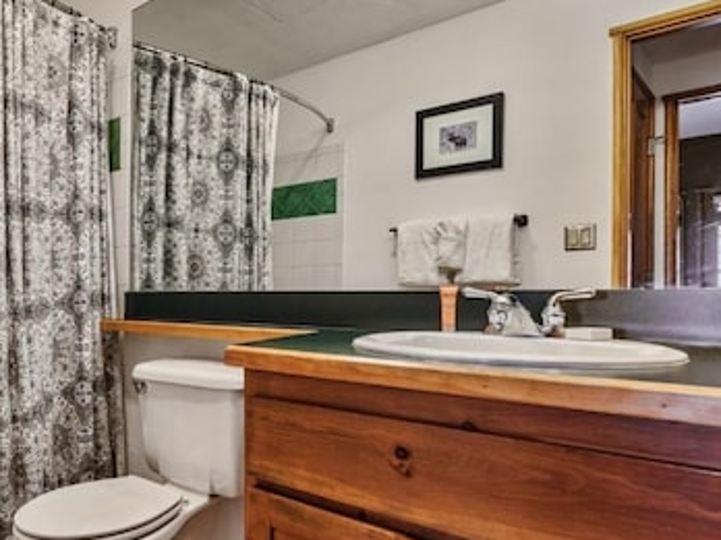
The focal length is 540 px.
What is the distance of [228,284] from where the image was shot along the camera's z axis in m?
1.77

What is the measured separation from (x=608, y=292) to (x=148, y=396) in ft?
3.70

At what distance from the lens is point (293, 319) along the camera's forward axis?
5.07ft

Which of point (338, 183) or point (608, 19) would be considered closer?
point (608, 19)

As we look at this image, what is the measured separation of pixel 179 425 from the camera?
1.37 meters

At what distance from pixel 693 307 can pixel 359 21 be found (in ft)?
3.40

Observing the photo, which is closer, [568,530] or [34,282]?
[568,530]

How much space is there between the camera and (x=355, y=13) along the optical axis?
5.08 feet

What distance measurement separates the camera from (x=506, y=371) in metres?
0.76

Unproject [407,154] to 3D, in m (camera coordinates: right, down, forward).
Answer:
(0.10, -0.29, 1.46)

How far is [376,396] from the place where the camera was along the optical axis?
0.86 meters

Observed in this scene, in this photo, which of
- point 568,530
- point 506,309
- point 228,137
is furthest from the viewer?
point 228,137

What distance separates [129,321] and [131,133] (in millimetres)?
698

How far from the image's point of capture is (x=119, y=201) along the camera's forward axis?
1886 mm

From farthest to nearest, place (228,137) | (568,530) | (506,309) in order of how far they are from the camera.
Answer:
1. (228,137)
2. (506,309)
3. (568,530)

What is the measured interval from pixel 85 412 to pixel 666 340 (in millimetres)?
1615

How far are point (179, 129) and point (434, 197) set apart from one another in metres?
0.99

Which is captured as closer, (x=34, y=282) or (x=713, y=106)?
(x=713, y=106)

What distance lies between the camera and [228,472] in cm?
133

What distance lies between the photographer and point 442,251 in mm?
1391

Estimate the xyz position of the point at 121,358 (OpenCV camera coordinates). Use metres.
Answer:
(-0.88, 0.33, 1.85)

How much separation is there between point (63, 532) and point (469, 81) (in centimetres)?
141

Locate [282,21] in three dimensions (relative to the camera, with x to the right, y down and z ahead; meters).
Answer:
(-0.25, -0.75, 1.66)
